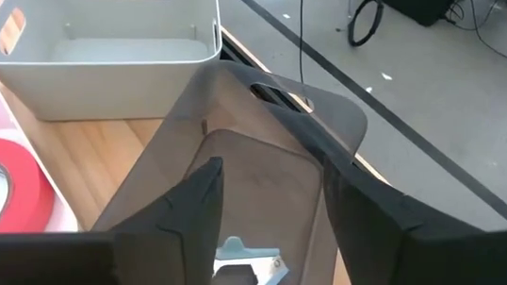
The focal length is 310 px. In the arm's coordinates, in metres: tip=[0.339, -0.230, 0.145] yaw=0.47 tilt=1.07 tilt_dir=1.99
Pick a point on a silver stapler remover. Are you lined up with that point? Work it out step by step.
Silver stapler remover: pixel (250, 261)
Going straight down, the gripper lands at: (240, 274)
Error right in the image ≈ 0.007 m
Error up in the image ≈ 0.009 m
Image right, in the arm's axes = (cos(yaw), sin(yaw)) = (cos(0.47), sin(0.47)) = (0.892, 0.453)
Image up, in the arm's axes = (-sin(yaw), cos(yaw)) = (-0.453, 0.892)
Move = error right × image right + error up × image up = 0.007 × (0.892, 0.453) + 0.009 × (-0.453, 0.892) = (0.002, 0.011) m
Goal = tip + move = (0.339, -0.230) + (0.002, 0.011) = (0.341, -0.219) m
Length of the move = √(0.002² + 0.011²) = 0.011 m
Lined up (within 0.02 m)? 0.011 < 0.02, so yes
